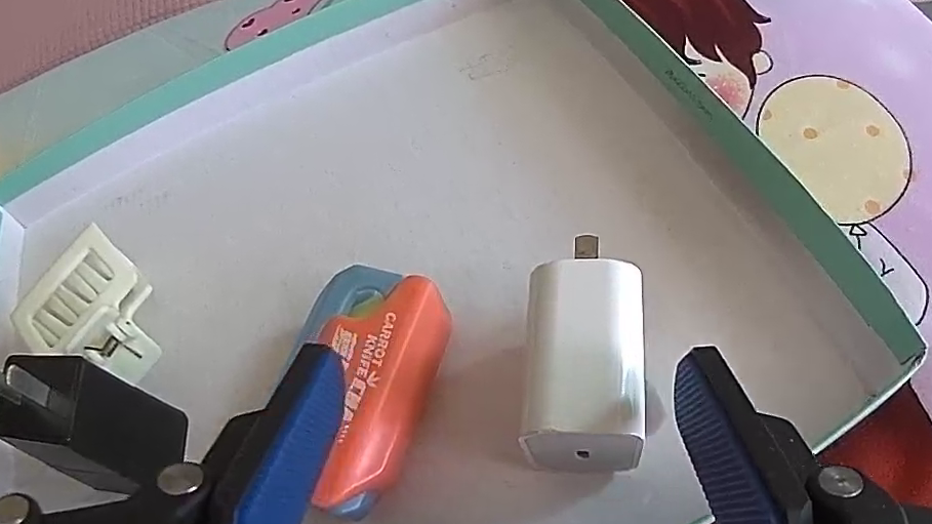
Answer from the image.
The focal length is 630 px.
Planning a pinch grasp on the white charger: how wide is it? Somewhere near 25 mm.
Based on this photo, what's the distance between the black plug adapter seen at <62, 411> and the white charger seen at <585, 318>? About 136 mm.
